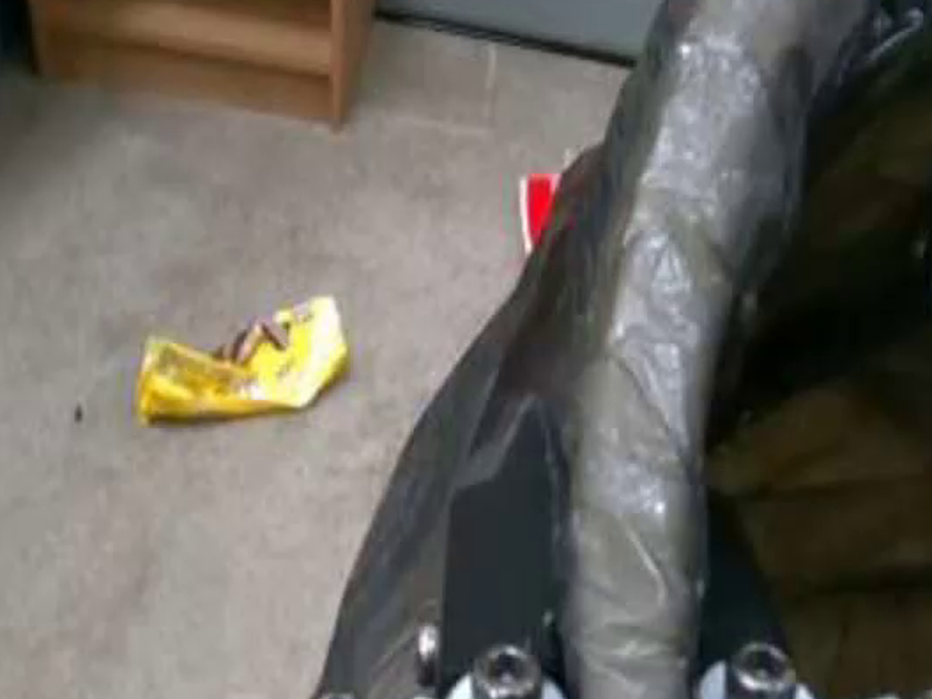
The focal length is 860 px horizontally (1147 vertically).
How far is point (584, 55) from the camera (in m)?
1.33
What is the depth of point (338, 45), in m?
1.05
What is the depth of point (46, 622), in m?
0.61
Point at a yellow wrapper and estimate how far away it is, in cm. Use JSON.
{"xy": [190, 384], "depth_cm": 73.6}
